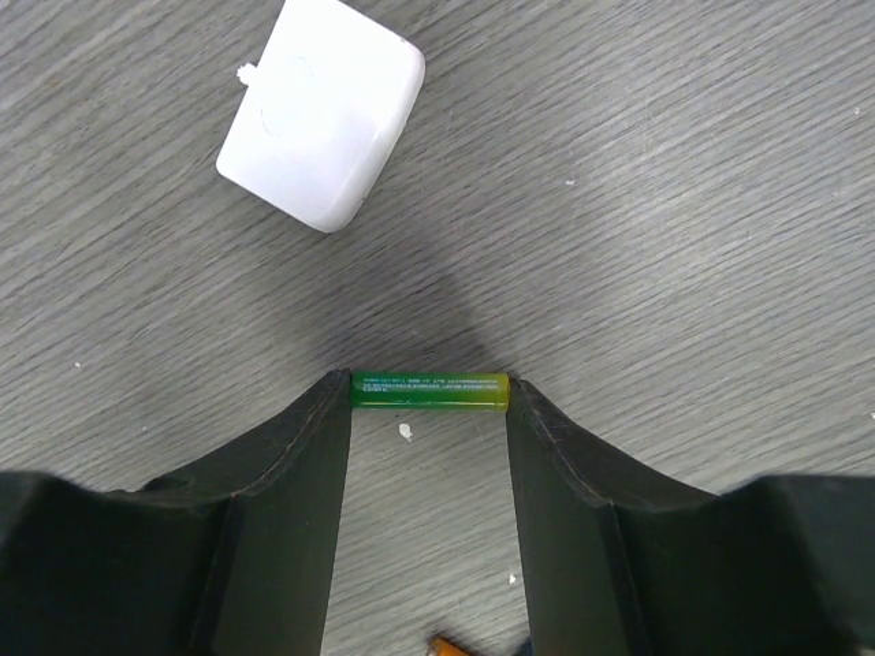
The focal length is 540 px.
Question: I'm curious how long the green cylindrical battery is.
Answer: 4.2 centimetres.

